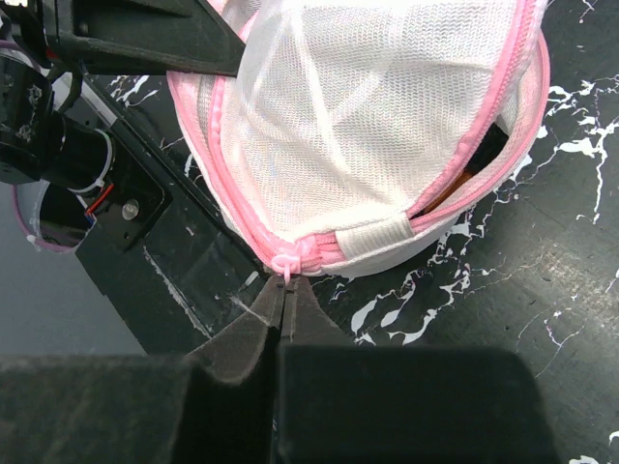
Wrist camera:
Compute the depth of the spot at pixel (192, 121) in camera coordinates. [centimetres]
17.8 centimetres from the camera.
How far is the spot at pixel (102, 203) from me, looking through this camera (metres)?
The depth is 0.400 metres.
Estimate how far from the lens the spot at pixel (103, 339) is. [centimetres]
Depth: 37.0 centimetres.
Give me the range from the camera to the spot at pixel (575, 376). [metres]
I'd say 0.226 metres.
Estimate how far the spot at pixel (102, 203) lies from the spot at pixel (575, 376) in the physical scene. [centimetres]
Looks like 40.0 centimetres.
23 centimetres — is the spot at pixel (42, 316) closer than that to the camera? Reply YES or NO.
NO
